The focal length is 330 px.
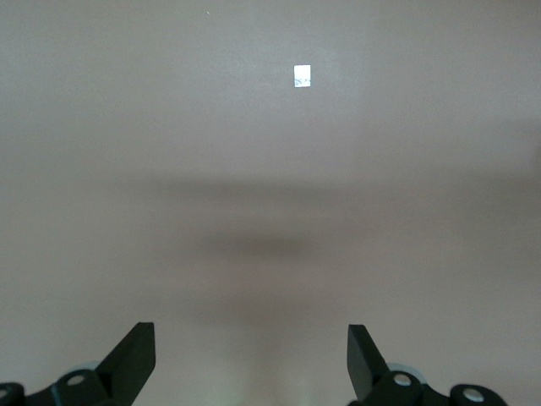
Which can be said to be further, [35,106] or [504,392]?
[504,392]

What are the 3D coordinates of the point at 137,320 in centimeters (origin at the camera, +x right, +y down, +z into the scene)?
(-24.3, 20.5, 58.3)

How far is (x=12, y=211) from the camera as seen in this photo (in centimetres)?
53.2

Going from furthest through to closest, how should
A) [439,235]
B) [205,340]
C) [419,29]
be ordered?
[205,340] → [439,235] → [419,29]

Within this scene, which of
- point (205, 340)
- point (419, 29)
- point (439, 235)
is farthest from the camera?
point (205, 340)

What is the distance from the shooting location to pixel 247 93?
1.603ft

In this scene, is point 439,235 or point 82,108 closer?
point 82,108

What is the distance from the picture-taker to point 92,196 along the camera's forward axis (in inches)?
20.76

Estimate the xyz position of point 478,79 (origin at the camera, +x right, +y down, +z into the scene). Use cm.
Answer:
(30.7, -19.1, 48.6)

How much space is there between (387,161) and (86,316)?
23.06 inches

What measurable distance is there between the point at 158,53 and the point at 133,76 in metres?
0.05

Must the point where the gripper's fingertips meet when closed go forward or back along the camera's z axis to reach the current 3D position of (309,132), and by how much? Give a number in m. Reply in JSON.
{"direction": "forward", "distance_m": 0.341}

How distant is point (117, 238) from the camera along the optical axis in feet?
1.79

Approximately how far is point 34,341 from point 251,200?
0.48m

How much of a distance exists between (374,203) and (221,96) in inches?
11.52

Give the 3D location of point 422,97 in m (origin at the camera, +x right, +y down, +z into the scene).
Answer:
(0.226, -0.165, 0.492)

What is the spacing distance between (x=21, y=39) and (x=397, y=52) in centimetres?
54.1

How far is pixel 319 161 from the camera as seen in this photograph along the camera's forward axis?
20.35 inches

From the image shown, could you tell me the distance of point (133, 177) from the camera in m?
0.52

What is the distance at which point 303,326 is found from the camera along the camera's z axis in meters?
0.59

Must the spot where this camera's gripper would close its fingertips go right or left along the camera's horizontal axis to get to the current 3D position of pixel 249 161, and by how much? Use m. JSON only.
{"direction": "left", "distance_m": 0.026}

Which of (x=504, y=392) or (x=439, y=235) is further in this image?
(x=504, y=392)

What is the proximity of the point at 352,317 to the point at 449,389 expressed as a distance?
0.25 metres

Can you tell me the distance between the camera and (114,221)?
538mm

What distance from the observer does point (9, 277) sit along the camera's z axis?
0.56 meters

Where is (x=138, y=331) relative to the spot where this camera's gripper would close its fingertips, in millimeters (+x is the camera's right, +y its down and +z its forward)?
(-47, -9, -26)

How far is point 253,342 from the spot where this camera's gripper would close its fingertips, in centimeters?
47.3
